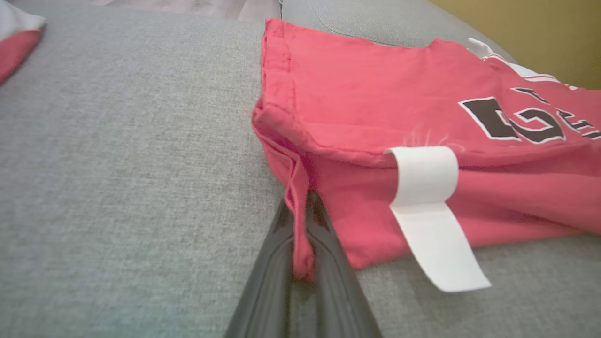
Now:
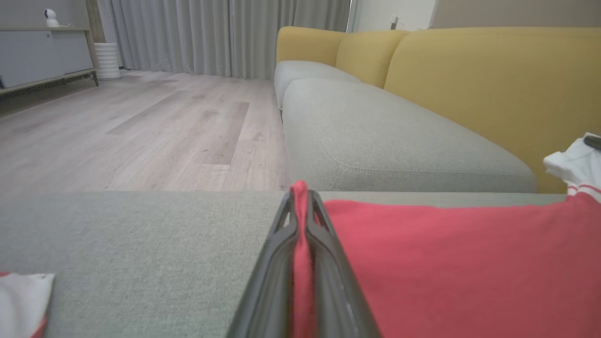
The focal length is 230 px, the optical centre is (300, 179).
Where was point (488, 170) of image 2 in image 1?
hidden
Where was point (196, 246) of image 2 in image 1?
[174, 22]
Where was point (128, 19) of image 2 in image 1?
out of view
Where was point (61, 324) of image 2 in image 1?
[54, 39]
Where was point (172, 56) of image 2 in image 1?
out of view
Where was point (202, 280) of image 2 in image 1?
[178, 35]
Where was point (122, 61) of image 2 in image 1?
out of view
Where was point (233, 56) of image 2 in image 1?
out of view
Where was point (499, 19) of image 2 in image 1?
out of view
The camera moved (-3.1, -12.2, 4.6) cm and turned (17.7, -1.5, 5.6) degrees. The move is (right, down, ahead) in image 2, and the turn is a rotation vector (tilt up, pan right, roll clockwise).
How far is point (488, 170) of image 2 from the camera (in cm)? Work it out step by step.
In image 1: hidden, so can't triangulate
Depth by eye ≈ 50.4 cm
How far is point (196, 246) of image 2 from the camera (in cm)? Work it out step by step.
In image 1: (174, 22)
Lens distortion: small
Corrected for the turn = (174, 22) rotated by (-17.7, 1.5, -5.6) degrees = (188, 122)
Parallax in y = 122 − 246 = -124 px
Pixels from centre = 122 − 179 = -57 px
Depth = (focal length × move down − pixels from centre × move ahead) ÷ parallax = (230 × (-12.2) − (-57) × 4.6) ÷ (-124) = (-2806 − (-262.2)) ÷ (-124) = -2543.8 ÷ (-124) = 20.5 cm
